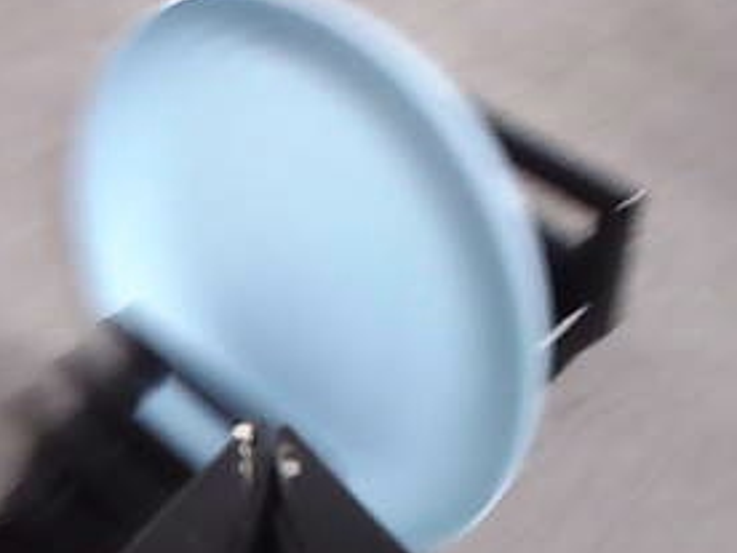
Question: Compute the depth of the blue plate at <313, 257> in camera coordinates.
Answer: 43.9 cm

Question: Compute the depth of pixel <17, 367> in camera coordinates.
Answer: 51.9 cm

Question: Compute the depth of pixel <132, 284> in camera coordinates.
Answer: 46.1 cm

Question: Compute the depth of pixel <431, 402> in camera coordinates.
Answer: 41.9 cm

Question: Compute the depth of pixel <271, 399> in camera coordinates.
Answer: 44.8 cm

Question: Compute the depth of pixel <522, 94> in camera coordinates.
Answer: 60.8 cm

